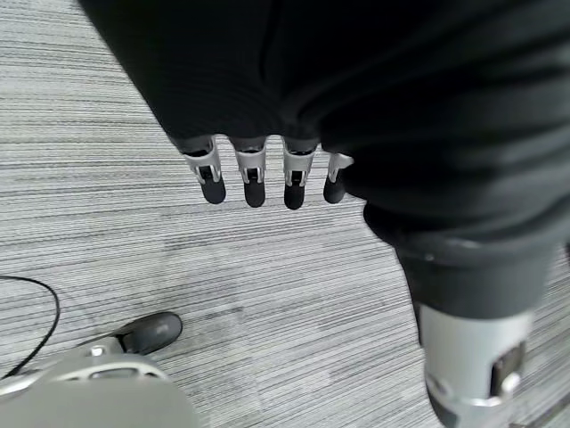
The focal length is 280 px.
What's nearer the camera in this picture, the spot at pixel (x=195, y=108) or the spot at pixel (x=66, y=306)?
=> Going with the spot at pixel (x=195, y=108).
